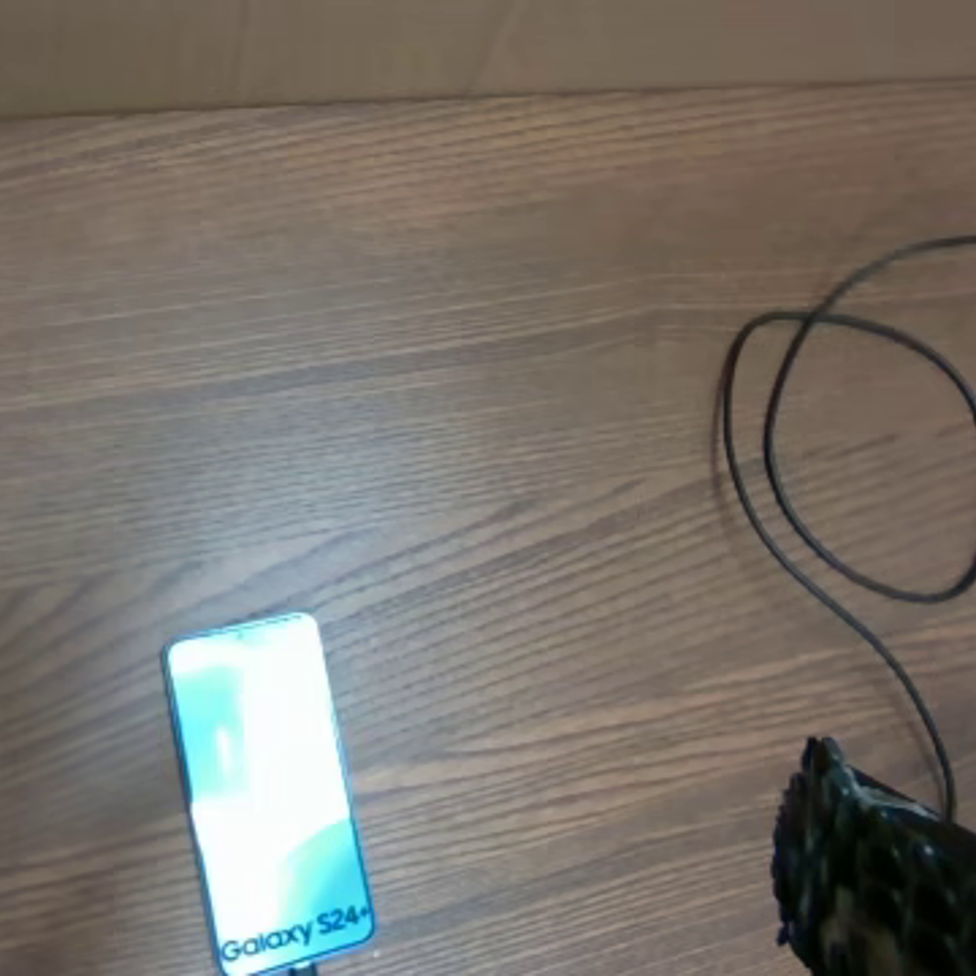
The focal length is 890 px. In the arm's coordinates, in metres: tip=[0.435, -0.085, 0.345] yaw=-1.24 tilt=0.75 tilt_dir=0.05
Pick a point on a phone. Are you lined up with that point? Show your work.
Phone: pixel (269, 793)
Going straight down, the gripper lands at: (190, 739)
Error right in the image ≈ 0.039 m
Error up in the image ≈ -0.025 m
Image right, in the arm's axes = (cos(yaw), sin(yaw)) = (cos(-1.24), sin(-1.24)) = (0.325, -0.946)
Image up, in the arm's axes = (-sin(yaw), cos(yaw)) = (0.946, 0.325)
Move = error right × image right + error up × image up = 0.039 × (0.325, -0.946) + (-0.025) × (0.946, 0.325) = (-0.011, -0.045) m
Goal = tip + move = (0.435, -0.085) + (-0.011, -0.045) = (0.424, -0.130) m
Length of the move = √((-0.011)² + (-0.045)²) = 0.046 m
Lined up (within 0.02 m)? 0.046 ≥ 0.02, so no
